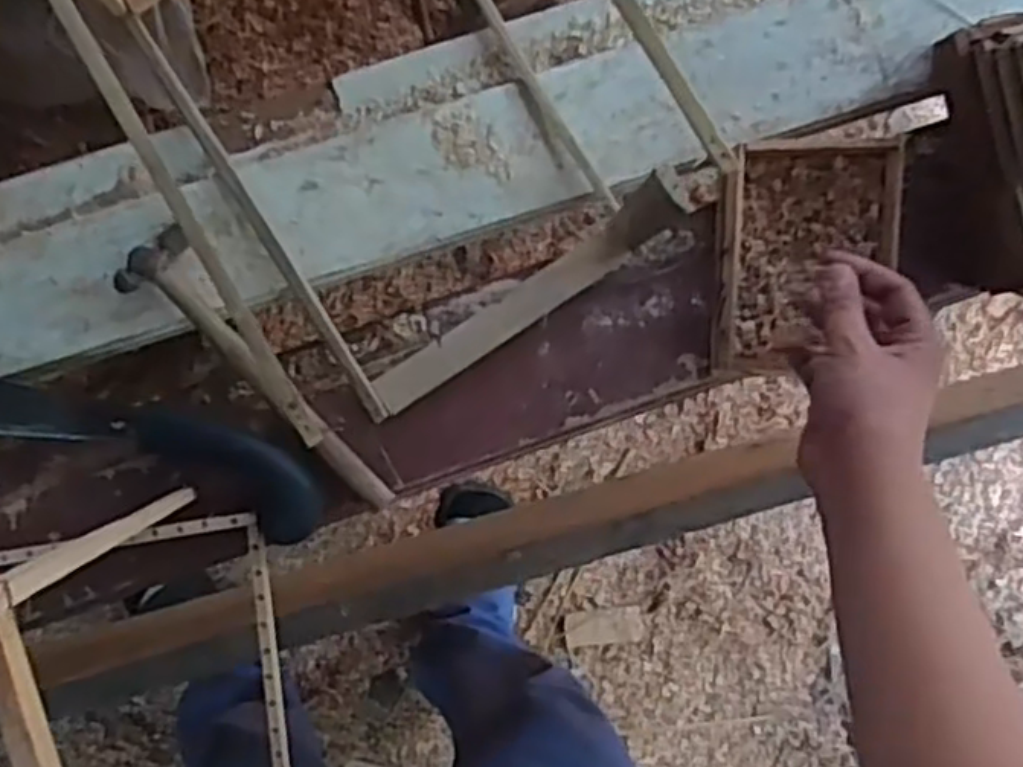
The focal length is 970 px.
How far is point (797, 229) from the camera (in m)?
0.66
